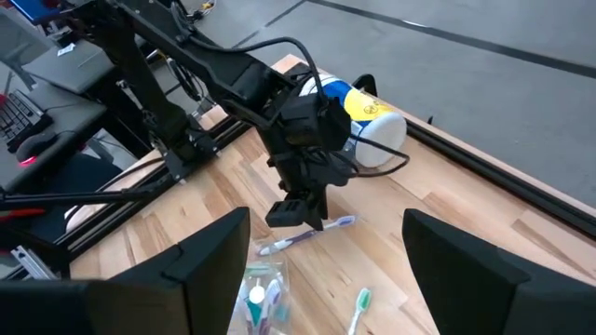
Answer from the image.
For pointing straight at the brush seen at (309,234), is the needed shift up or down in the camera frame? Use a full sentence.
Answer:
For the jaws to point directly at the brush seen at (309,234), the camera frame direction is down.
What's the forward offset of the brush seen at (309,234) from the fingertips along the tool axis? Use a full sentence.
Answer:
Ignoring sideways offset, the brush seen at (309,234) is ahead of the fingertips along the gripper's axis by 14.2 inches.
